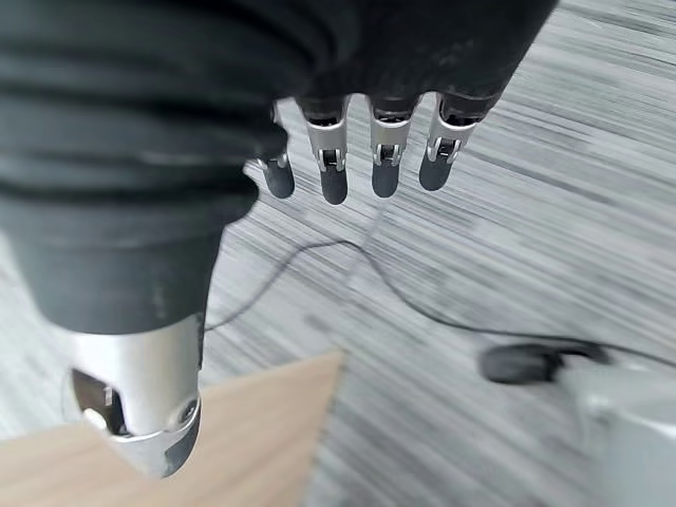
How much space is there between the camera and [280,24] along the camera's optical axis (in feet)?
0.18

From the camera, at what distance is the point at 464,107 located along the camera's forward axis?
0.340 feet

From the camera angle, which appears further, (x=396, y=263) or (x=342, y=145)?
(x=396, y=263)

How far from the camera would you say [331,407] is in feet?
2.20

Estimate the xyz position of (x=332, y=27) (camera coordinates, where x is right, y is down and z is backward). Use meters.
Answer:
(0.002, -0.035, -0.049)

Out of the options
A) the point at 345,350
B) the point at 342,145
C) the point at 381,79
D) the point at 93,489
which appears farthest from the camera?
the point at 345,350

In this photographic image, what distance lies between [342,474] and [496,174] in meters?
0.65

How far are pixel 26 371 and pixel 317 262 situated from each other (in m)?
1.14

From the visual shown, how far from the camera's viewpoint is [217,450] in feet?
1.16

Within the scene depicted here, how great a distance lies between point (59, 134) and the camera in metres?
0.04

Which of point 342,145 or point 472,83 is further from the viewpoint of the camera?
point 342,145

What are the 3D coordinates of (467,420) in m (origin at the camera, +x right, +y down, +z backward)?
(0.257, 0.268, -0.587)

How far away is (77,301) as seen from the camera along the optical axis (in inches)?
1.85

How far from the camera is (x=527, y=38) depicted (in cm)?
6.5

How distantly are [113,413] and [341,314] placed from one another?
0.64 m

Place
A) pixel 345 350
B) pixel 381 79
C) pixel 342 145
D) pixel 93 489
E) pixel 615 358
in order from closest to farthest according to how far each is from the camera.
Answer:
pixel 381 79
pixel 342 145
pixel 93 489
pixel 615 358
pixel 345 350

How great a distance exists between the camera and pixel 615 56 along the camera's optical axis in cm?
55.0

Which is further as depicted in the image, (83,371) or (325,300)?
(325,300)

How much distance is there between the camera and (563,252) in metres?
0.55

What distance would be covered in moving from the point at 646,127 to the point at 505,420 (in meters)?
0.53

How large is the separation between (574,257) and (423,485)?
47.6 centimetres

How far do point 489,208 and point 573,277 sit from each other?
173 mm

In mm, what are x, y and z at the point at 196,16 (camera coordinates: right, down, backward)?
(-13, -27, -35)
